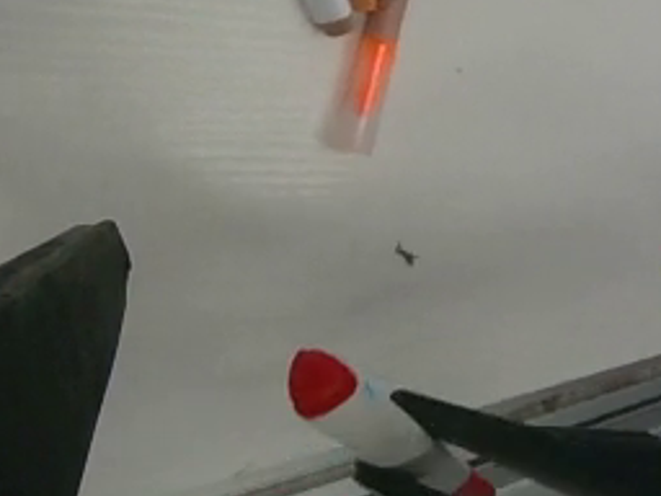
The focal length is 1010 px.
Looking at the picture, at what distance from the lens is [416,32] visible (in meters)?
0.35

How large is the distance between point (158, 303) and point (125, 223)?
2.9cm

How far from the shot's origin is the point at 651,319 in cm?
47.6

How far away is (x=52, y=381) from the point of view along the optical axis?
0.420ft

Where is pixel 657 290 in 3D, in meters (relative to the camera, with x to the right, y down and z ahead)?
(0.156, 0.020, 0.473)

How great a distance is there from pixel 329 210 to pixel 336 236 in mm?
11

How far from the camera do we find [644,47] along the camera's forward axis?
1.381 feet

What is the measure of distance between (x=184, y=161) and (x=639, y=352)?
26.5 centimetres

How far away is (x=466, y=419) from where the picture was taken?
0.23 meters

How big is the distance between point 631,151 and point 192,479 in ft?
0.75

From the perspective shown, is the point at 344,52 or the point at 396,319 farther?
the point at 396,319

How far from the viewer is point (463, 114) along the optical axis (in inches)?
14.56

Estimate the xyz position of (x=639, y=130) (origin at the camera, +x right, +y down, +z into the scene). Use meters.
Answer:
(0.136, -0.052, 0.433)

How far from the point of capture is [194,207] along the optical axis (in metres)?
0.32

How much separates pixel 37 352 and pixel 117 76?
179mm

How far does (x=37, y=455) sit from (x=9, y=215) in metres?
0.17

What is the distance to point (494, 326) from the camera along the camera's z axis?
16.21 inches

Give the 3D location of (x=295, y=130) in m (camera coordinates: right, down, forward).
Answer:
(-0.011, -0.038, 0.329)

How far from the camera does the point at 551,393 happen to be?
1.462 feet
